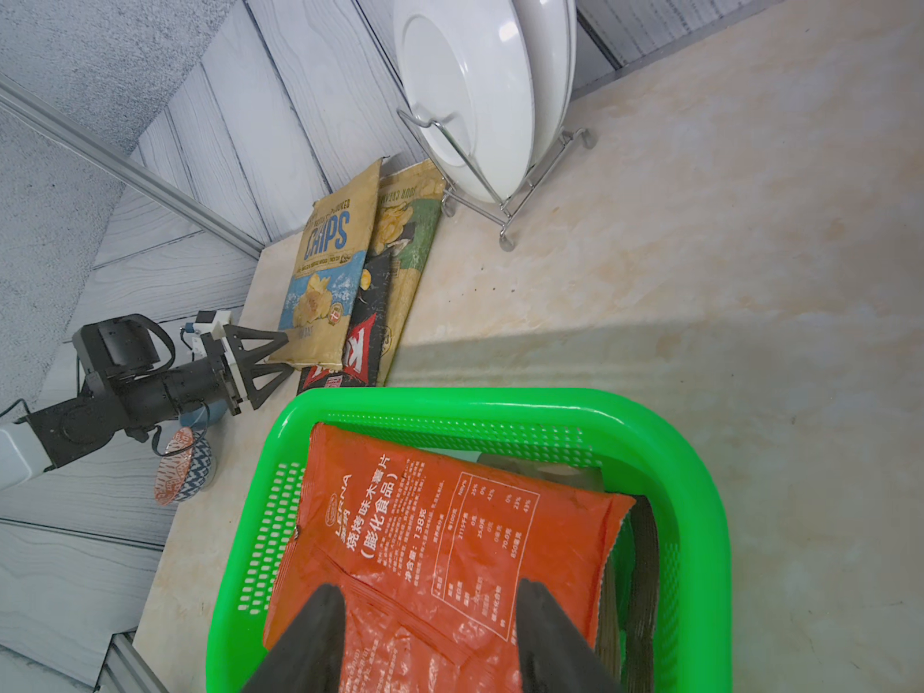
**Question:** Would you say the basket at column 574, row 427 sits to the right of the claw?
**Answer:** yep

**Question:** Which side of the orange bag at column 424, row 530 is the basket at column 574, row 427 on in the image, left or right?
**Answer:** right

